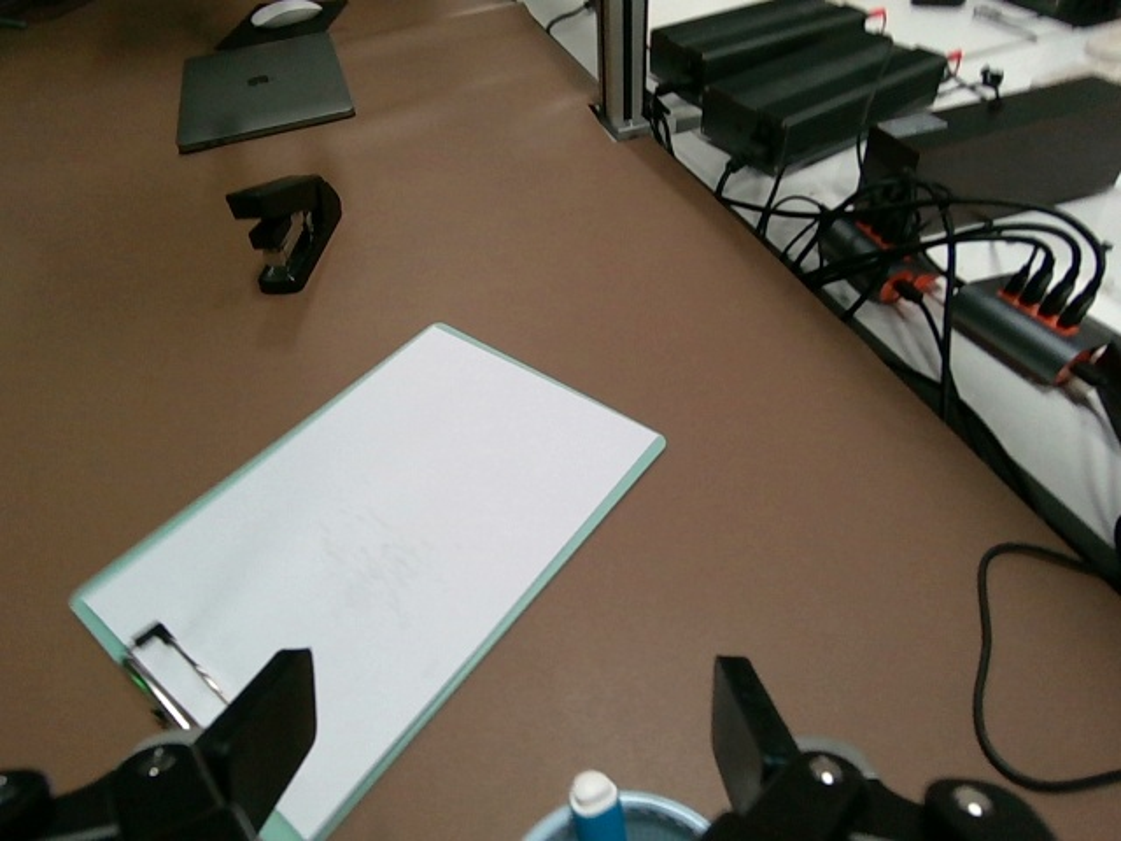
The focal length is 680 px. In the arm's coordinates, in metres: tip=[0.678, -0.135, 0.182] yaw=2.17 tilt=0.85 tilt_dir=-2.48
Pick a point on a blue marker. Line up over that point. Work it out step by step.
Blue marker: pixel (592, 798)
Where the gripper would land: (571, 833)
Error right in the image: about 0.014 m
Error up in the image: about -0.013 m, after correcting for the viewing angle (in raw pixels, the point is above the landing spot)
Image right, in the arm's axes = (cos(yaw), sin(yaw)) = (cos(2.17), sin(2.17)) = (-0.564, 0.826)
Image up, in the arm's axes = (-sin(yaw), cos(yaw)) = (-0.826, -0.564)
Move = error right * image right + error up * image up = 0.014 * (-0.564, 0.826) + (-0.013) * (-0.826, -0.564) = (0.003, 0.019) m
New position = tip + move = (0.678, -0.135) + (0.003, 0.019) = (0.681, -0.116) m
Distance to move = sqrt(0.003^2 + 0.019^2) = 0.019 m
Lined up before the move (within 0.02 m)? 0.019 < 0.02, so yes
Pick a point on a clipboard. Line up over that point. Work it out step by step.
Clipboard: pixel (391, 535)
Where the gripper would land: (571, 833)
Error right in the image: about -0.106 m
Error up in the image: about 0.162 m
Image right, in the arm's axes = (cos(yaw), sin(yaw)) = (cos(2.17), sin(2.17)) = (-0.564, 0.826)
Image up, in the arm's axes = (-sin(yaw), cos(yaw)) = (-0.826, -0.564)
Move = error right * image right + error up * image up = -0.106 * (-0.564, 0.826) + 0.162 * (-0.826, -0.564) = (-0.074, -0.179) m
New position = tip + move = (0.678, -0.135) + (-0.074, -0.179) = (0.604, -0.314) m
Distance to move = sqrt((-0.074)^2 + (-0.179)^2) = 0.194 m
Lined up before the move (within 0.02 m)? 0.194 >= 0.02, so no
